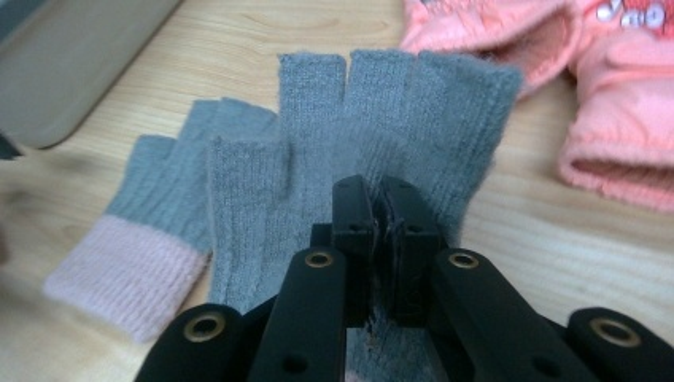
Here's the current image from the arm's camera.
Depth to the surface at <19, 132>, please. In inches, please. 10.2 inches
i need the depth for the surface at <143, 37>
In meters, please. 0.316 meters
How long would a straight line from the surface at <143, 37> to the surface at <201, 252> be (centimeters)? 23.9 centimeters
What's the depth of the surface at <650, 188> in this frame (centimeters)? 15.7 centimeters
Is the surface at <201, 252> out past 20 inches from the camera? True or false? false
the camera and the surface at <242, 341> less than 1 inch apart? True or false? false
